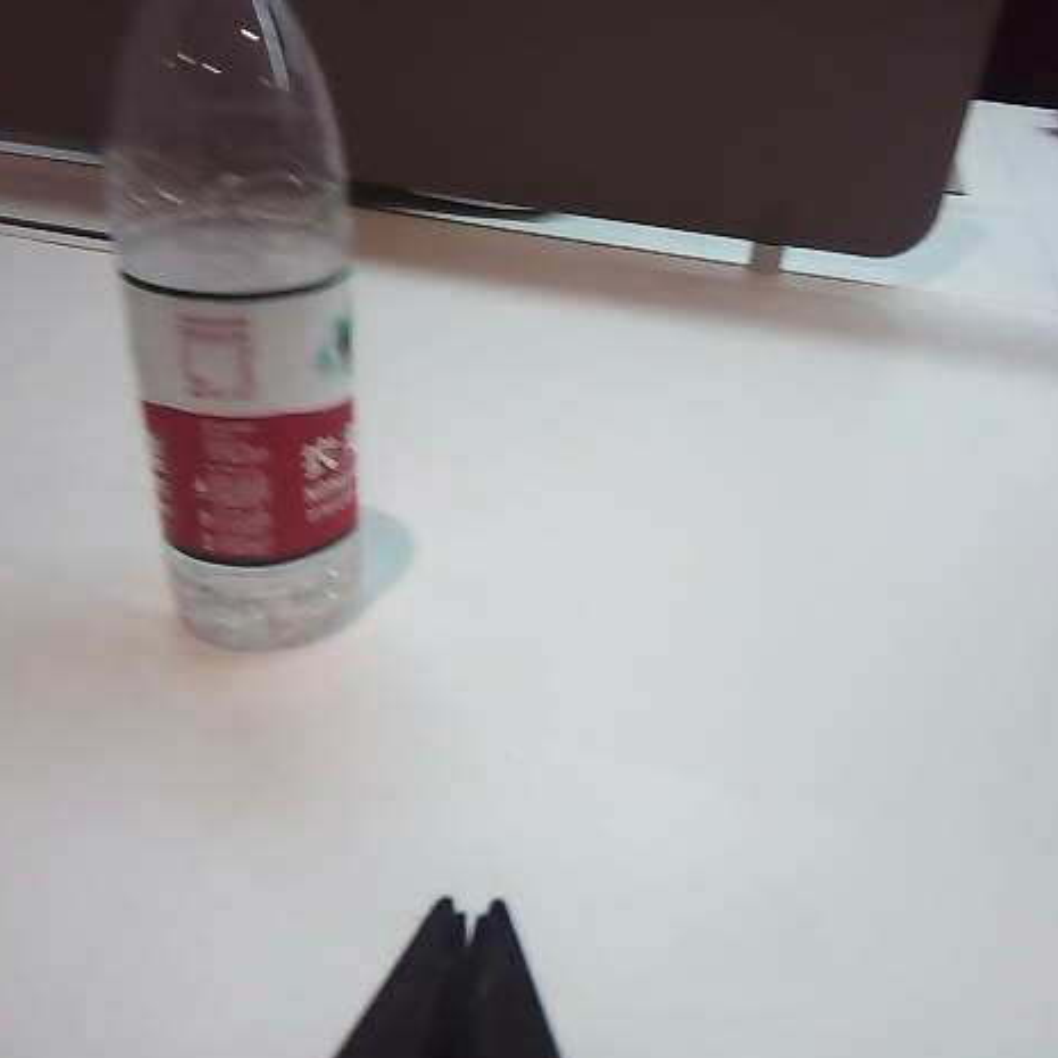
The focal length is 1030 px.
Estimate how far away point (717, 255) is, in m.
0.724
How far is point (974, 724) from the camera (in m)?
0.348
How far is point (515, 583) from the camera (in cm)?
39.4
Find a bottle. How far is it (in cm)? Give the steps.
Position in the image: (224, 153)
Endpoints: (130, 332), (349, 310)
Size in the image = √((349 - 130)² + (332 - 310)²) = 220 px
Physical size ≈ 6.2 cm
Distance from the camera = focal length · physical size / size in the image = 1030 · 6.2 / 220 = 29.0 cm
